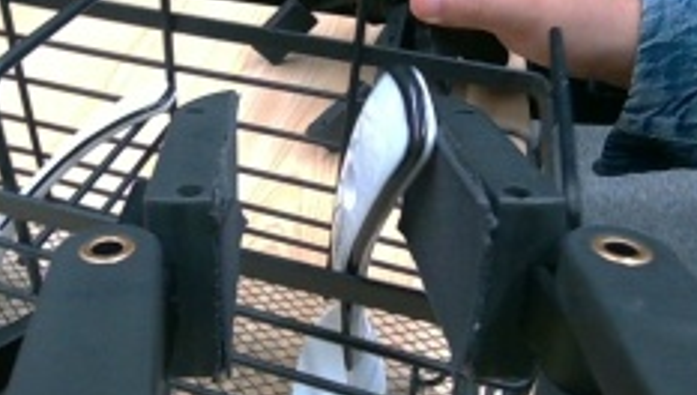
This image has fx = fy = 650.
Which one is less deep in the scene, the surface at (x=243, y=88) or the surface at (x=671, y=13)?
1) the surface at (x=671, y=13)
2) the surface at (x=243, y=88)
1
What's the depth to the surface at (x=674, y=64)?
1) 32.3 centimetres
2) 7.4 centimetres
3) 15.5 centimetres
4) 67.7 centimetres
1
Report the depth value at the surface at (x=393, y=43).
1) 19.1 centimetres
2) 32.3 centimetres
2
